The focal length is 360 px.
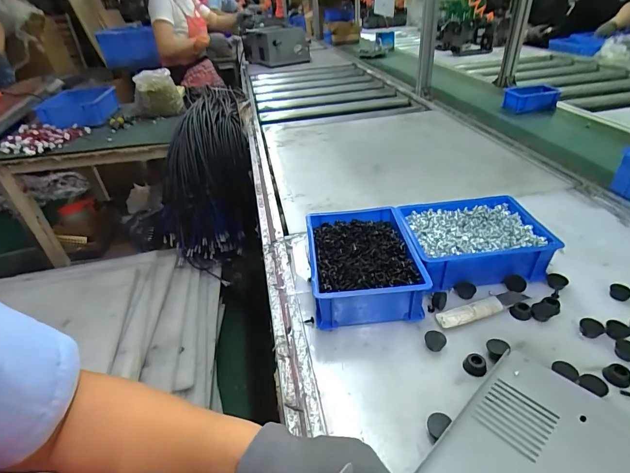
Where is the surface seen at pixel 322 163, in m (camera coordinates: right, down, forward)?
(0.019, -0.186, 0.907)

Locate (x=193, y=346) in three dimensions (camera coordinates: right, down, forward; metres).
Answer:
(-0.306, 0.277, 0.906)

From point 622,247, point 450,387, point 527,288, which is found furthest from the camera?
point 622,247

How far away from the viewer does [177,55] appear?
1624 mm

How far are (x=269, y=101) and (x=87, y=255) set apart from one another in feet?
3.000

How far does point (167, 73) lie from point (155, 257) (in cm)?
62.8

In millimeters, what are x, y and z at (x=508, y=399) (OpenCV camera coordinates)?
(194, 164, 357)

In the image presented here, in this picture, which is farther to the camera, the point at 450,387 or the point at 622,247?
the point at 622,247

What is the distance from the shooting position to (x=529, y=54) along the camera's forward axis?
173.0 cm

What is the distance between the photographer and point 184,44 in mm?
1641

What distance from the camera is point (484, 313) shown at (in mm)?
461

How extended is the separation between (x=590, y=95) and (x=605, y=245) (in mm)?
1070

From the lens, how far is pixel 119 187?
1.729m

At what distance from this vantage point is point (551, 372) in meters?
0.379

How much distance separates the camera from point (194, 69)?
1694 millimetres

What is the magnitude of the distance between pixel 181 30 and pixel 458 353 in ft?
5.669

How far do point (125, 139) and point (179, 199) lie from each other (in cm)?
27.9

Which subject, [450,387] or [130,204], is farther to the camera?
[130,204]

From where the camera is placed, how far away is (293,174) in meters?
0.847

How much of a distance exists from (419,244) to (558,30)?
2.527 meters

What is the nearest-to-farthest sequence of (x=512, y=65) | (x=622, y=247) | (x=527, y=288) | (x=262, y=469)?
1. (x=262, y=469)
2. (x=527, y=288)
3. (x=622, y=247)
4. (x=512, y=65)

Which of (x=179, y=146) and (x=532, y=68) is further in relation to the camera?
(x=532, y=68)

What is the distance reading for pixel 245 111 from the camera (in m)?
1.252
